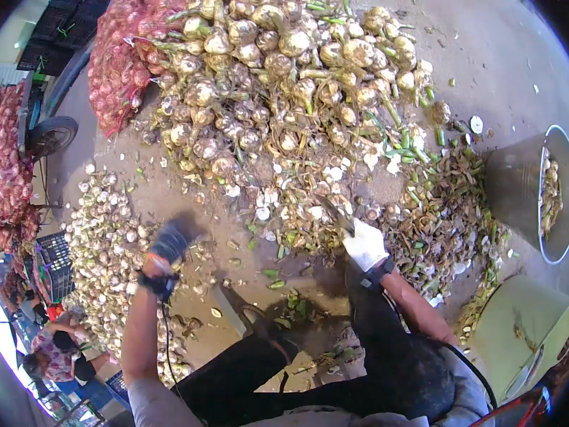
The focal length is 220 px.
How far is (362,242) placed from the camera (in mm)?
431

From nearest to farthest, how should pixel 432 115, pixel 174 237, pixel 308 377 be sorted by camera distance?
1. pixel 174 237
2. pixel 432 115
3. pixel 308 377

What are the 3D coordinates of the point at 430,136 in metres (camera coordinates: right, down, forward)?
(0.411, -0.217, 0.487)

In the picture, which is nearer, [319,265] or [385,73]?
[385,73]

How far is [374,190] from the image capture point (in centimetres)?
54.7

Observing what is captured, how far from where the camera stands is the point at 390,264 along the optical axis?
0.41m

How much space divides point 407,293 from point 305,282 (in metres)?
0.32

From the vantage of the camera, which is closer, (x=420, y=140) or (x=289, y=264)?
(x=420, y=140)

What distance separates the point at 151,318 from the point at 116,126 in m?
0.75

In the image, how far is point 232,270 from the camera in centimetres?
67.3

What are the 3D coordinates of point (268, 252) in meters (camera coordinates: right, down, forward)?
(-0.045, 0.113, 0.631)

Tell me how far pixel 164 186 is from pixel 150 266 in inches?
17.29

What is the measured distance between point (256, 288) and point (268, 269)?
0.09m

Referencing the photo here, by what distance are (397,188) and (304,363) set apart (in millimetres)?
676

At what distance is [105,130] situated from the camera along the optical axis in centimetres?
63.4

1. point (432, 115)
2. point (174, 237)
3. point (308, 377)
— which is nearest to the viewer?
point (174, 237)

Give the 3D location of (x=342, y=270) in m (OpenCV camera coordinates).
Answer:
(0.165, 0.160, 0.595)

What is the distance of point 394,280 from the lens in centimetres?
39.5

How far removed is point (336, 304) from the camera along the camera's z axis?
0.62m

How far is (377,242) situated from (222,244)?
45.5cm

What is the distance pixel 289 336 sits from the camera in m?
0.66

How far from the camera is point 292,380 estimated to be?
70.4 cm

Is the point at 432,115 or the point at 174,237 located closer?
the point at 174,237
